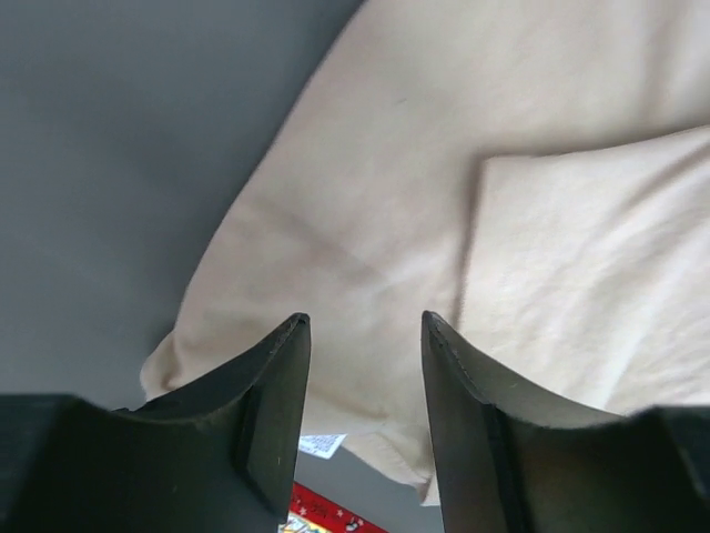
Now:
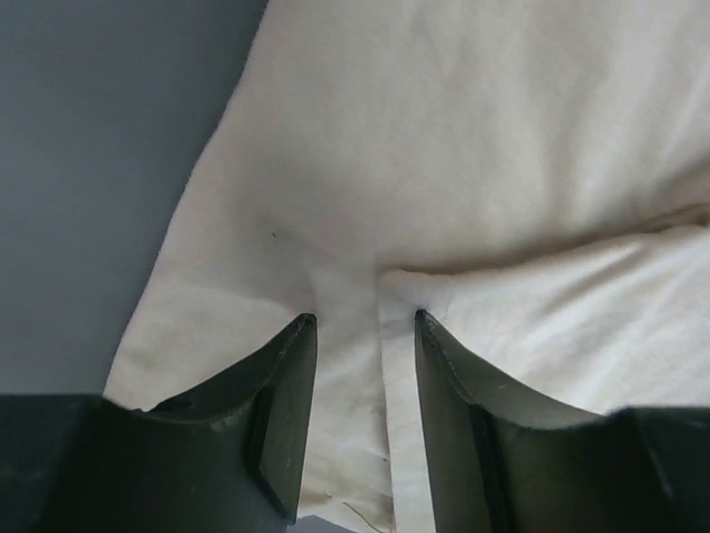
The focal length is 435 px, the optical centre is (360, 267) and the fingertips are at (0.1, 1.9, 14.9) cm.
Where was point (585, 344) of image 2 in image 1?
[661, 245]
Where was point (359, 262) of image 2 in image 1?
[462, 145]
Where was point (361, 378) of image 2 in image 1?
[440, 276]
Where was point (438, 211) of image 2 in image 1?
[539, 98]
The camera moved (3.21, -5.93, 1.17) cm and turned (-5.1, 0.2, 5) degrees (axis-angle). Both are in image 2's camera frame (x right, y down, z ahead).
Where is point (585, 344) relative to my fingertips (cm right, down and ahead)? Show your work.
Match in image 1: (661, 245)
Lens distortion: small
Corrected for the turn = (661, 245) rotated by (5.1, -0.2, -5) degrees = (657, 180)
Shift in y = 180 - 344 = -164 px
Pixels from centre = 180 - 267 = -87 px
Depth = (focal length * move down - pixels from centre * move ahead) / shift = (435 * (-5.93) - (-87) * 1.17) / (-164) = (-2579.55 - (-101.79)) / (-164) = -2477.76 / (-164) = 15.1 cm
Right of the camera = (x - centre x) * depth / focal length = (585 - 360) * 15.1 / 435 = 7.8 cm
Down from the camera = (y - centre y) * depth / focal length = (344 - 267) * 15.1 / 435 = 2.7 cm
Offset = (right, down, depth) - fingertips = (7.8, 2.7, 15.1) - (0.1, 1.9, 14.9) = (7.7, 0.8, 0.2) cm
Between the fingers? no
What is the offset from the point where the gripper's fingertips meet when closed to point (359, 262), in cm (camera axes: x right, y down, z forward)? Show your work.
Match in image 1: (462, 145)
Lens distortion: small
Corrected for the turn = (462, 145) rotated by (5.1, -0.2, -5) degrees = (450, 93)
Shift in y = 93 - 262 = -169 px
Pixels from centre = 93 - 267 = -174 px
Depth = (focal length * move down - pixels from centre * move ahead) / shift = (435 * (-5.93) - (-174) * 1.17) / (-169) = (-2579.55 - (-203.58)) / (-169) = -2375.97 / (-169) = 14.1 cm
Right of the camera = (x - centre x) * depth / focal length = (359 - 360) * 14.1 / 435 = 0.0 cm
Down from the camera = (y - centre y) * depth / focal length = (262 - 267) * 14.1 / 435 = -0.2 cm
Offset = (right, down, depth) - fingertips = (0.0, -0.2, 14.1) - (0.1, 1.9, 14.9) = (-0.1, -2.1, -0.8) cm
Between the fingers? no
